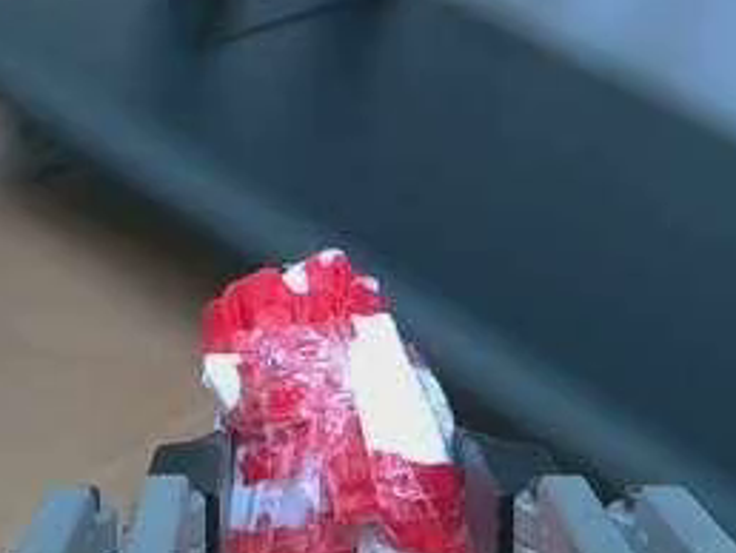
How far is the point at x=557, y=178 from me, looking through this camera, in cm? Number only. 67.3
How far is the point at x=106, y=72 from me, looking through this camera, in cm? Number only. 60.1
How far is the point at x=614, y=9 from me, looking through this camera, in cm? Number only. 84.2
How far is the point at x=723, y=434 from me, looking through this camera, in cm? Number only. 49.9
